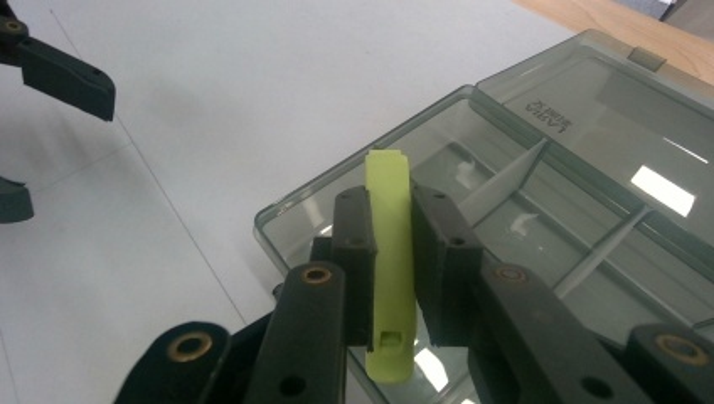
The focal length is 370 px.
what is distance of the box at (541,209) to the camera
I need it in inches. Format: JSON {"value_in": 7.6}
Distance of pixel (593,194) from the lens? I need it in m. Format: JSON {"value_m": 0.167}
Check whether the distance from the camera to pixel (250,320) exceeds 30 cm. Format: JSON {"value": false}
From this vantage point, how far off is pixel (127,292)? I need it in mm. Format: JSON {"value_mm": 179}
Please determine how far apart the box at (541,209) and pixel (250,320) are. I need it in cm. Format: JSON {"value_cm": 15.8}
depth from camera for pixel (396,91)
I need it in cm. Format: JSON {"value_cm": 24.8}
